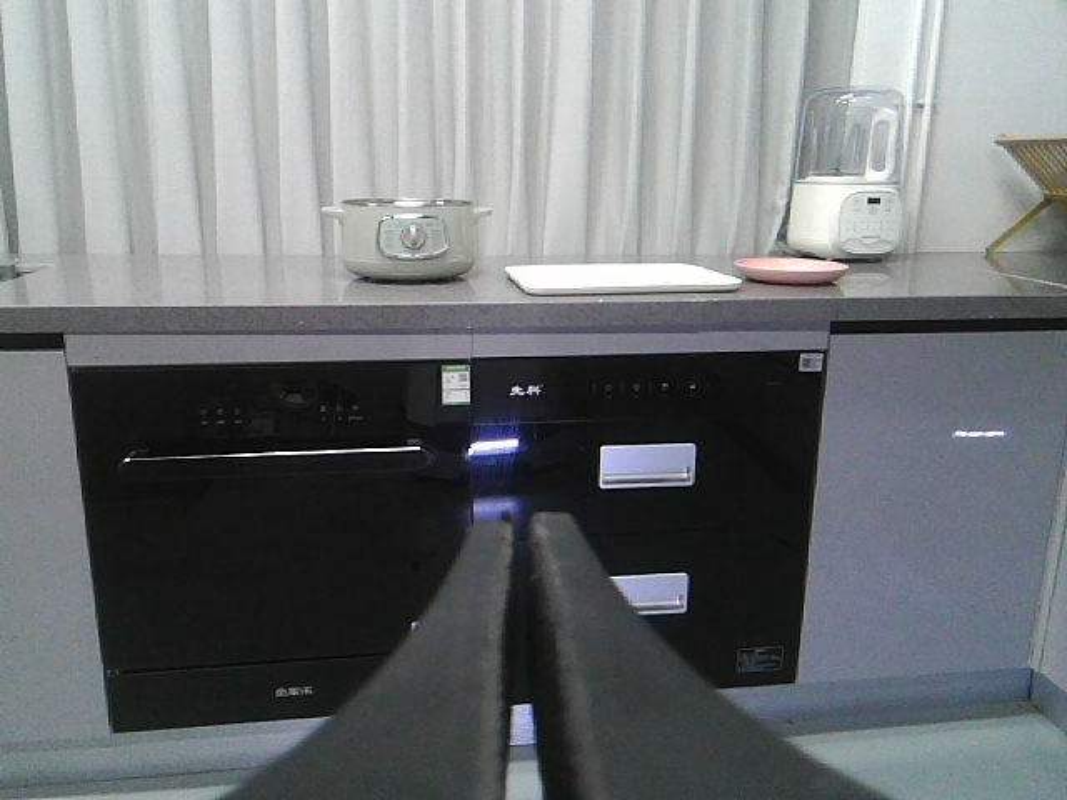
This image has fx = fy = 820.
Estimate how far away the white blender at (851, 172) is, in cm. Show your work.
Actual size: about 21.7 cm
Edges: (794, 172), (897, 172)
Apparent size = 897 - 794 = 103 px
Depth = focal length * actual size / apparent size = 820 * 21.7 / 103 = 172.8 cm
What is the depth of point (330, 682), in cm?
137.3
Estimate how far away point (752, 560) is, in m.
1.422
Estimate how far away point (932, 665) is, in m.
1.523
